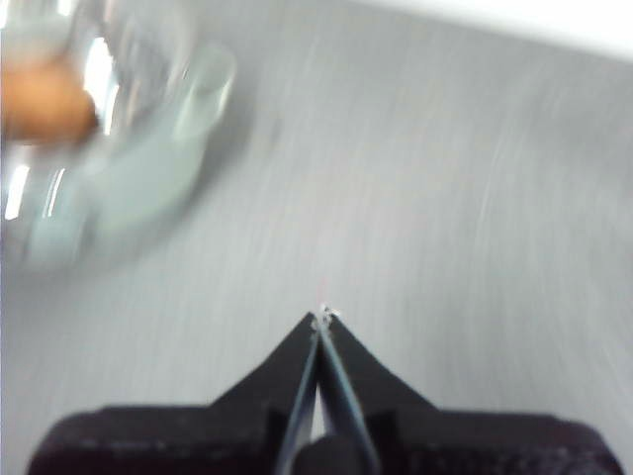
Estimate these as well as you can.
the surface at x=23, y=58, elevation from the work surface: 13 cm.
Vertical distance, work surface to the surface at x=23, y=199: 12 cm.
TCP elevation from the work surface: 28 cm.
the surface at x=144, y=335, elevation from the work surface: 0 cm.
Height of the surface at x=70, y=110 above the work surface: 10 cm.
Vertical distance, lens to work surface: 41 cm.
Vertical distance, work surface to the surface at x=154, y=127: 13 cm.
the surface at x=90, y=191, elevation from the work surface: 11 cm.
